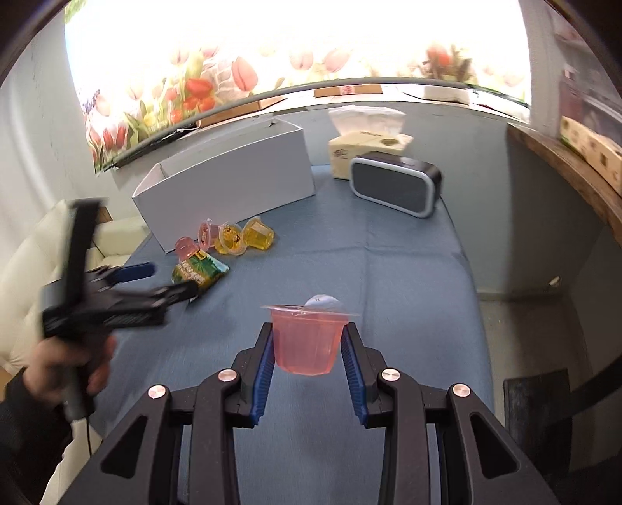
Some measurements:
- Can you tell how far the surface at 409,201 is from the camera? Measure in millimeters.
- approx. 300 millimetres
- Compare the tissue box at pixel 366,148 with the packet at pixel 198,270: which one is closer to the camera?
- the packet
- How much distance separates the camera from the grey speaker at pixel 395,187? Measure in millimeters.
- approx. 305 millimetres
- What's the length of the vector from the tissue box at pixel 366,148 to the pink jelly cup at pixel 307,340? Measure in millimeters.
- approx. 352 millimetres
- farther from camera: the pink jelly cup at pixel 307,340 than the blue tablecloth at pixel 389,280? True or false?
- false
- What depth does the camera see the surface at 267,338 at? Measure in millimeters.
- approx. 101 millimetres
